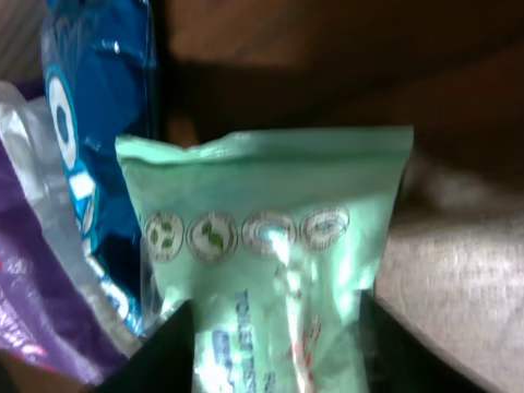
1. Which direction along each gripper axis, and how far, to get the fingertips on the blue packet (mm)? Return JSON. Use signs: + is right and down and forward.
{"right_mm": -49, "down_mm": -68, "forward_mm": 40}
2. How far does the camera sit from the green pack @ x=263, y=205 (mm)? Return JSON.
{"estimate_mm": 88}
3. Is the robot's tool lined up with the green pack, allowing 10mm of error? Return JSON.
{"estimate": false}
